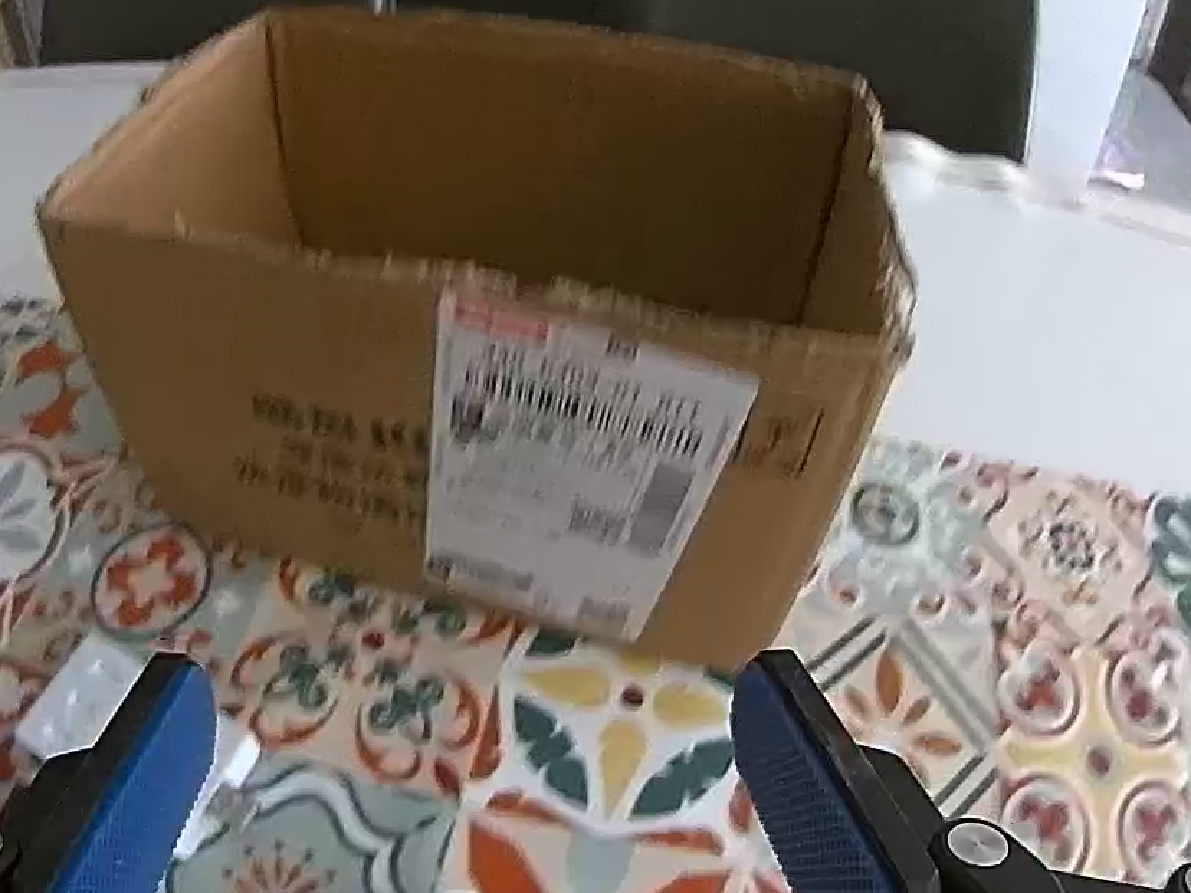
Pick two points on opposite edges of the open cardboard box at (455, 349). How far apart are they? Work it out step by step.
True size ≈ 20.8 cm
Edge pixels: (396, 586), (538, 23)
Size in pixels = √((538 − 396)² + (586 − 23)²) = 581 px
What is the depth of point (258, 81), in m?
0.333
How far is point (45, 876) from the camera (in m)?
0.071
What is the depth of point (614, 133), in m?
0.312
